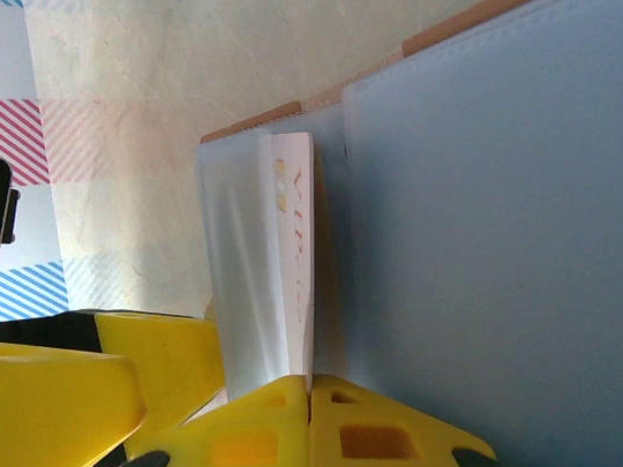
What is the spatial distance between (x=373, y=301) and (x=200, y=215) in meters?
0.096

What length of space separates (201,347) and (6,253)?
1.315 feet

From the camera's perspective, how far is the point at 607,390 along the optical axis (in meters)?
0.068

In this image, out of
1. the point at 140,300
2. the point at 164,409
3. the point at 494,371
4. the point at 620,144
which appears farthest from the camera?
the point at 140,300

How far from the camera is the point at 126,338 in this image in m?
0.170

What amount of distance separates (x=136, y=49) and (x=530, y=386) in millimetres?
201

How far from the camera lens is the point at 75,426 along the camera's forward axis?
0.088 metres

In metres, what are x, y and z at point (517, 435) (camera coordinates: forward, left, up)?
(0.081, -0.037, -0.036)

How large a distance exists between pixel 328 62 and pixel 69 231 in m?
0.342

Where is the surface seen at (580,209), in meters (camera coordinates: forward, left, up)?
(0.068, -0.040, 0.004)

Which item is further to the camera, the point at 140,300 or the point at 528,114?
the point at 140,300

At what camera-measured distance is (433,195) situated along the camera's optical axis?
89 mm

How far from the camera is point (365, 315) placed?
4.28 inches

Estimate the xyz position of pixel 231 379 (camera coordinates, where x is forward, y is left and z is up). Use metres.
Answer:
(0.164, 0.029, -0.053)

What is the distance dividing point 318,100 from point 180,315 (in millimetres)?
136

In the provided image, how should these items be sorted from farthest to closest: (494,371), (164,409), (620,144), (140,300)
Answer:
1. (140,300)
2. (164,409)
3. (494,371)
4. (620,144)

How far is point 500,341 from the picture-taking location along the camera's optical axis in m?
0.082

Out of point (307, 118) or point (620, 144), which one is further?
point (307, 118)

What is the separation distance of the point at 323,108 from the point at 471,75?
0.041 meters

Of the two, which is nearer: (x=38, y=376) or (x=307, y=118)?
(x=38, y=376)

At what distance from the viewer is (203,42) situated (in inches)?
6.02

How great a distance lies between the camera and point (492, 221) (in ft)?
0.262

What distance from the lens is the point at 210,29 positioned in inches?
5.83
